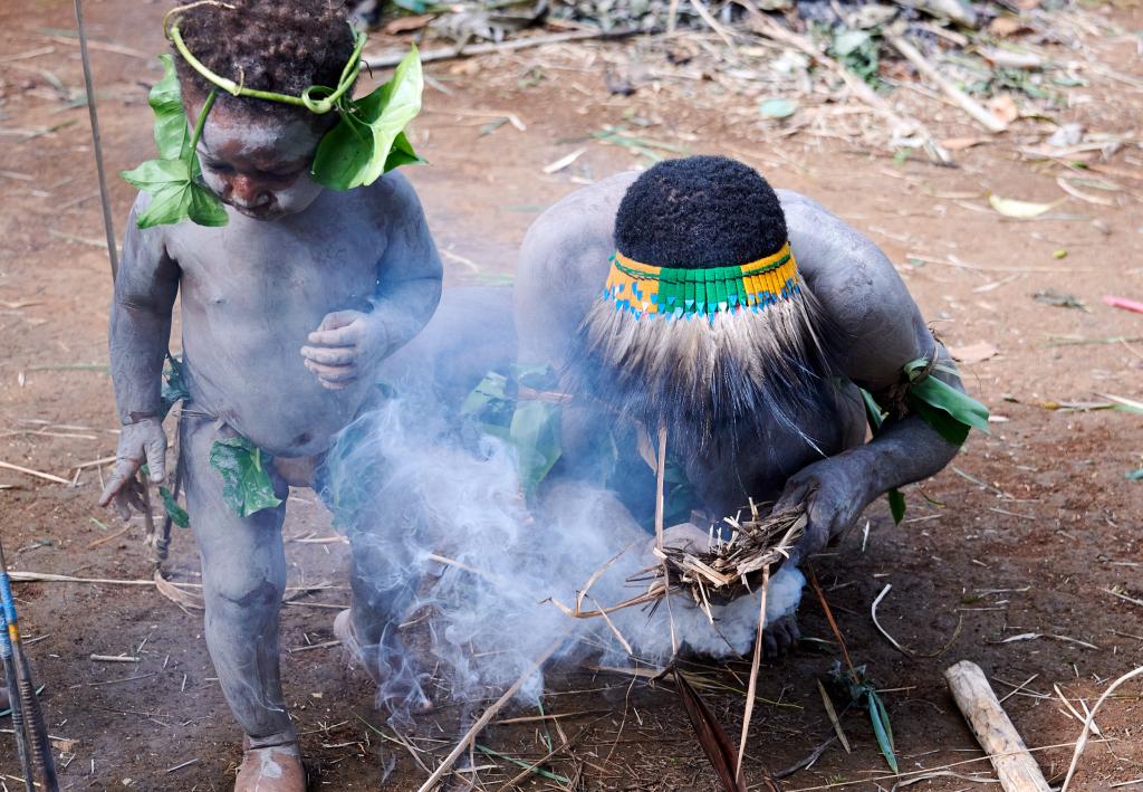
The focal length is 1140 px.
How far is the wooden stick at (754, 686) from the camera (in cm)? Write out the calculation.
Edge pixels: (767, 569), (740, 779)
True size ≈ 36.4 cm
Size in pixels = sqrt((767 - 740)^2 + (779 - 569)^2) = 212 px
Distance from the camera = focal length * true size / size in pixels = 1140 * 36.4 / 212 = 195.7 cm
